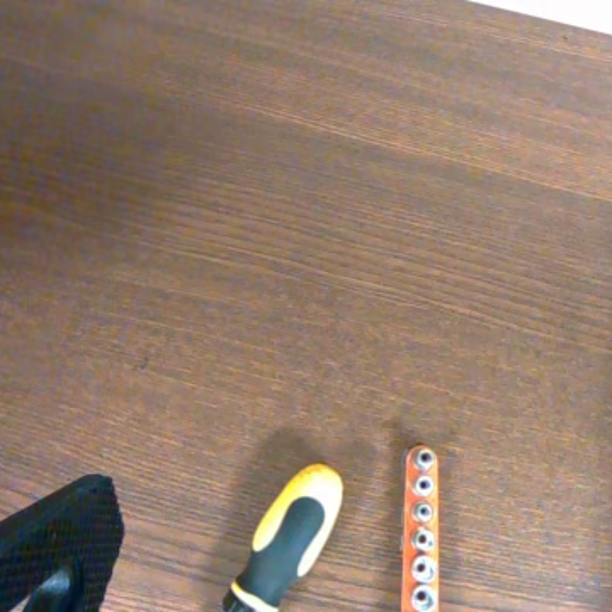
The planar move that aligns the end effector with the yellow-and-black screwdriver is 1.6 inches to the left and 5.0 inches down.
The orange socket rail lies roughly 7.3 inches from the fingertips.
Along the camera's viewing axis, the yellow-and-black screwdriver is 9.7 inches out.
